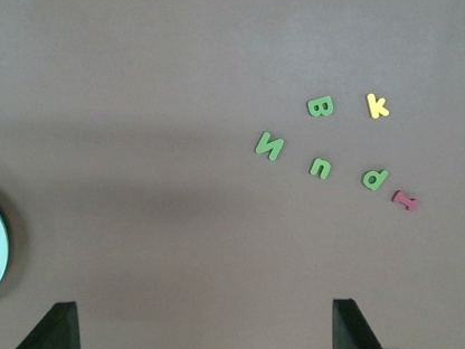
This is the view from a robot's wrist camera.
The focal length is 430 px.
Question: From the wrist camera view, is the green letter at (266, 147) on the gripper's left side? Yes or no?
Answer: No.

